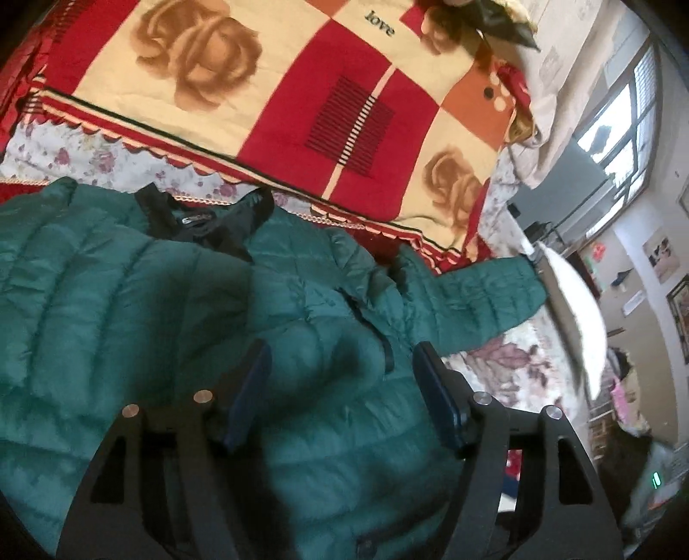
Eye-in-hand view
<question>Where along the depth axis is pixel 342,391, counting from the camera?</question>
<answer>~20.1 centimetres.</answer>
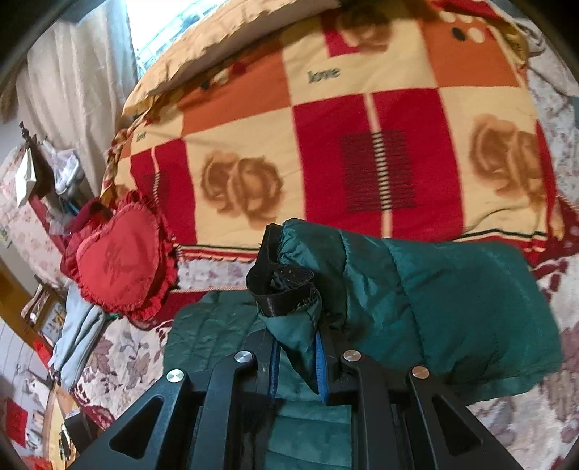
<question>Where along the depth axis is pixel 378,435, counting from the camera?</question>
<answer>~4.2 centimetres.</answer>
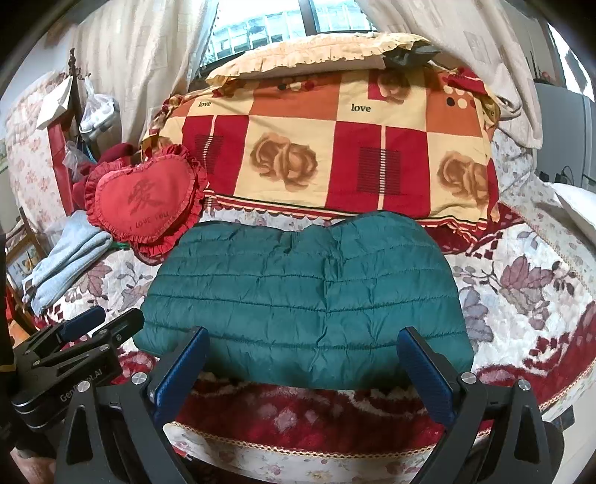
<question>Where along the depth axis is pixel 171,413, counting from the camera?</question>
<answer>~6.5 centimetres.</answer>
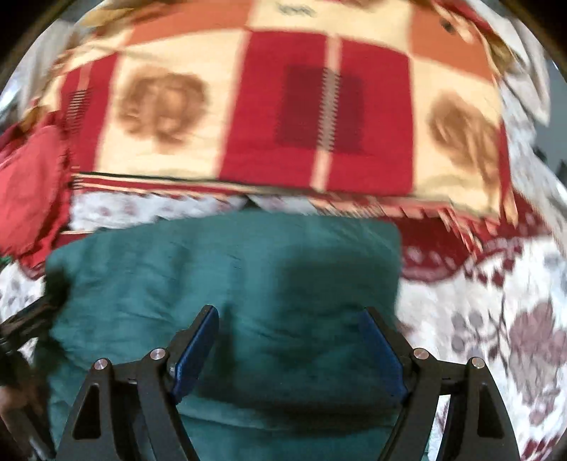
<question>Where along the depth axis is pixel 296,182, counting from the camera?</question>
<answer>~27.8 centimetres.</answer>
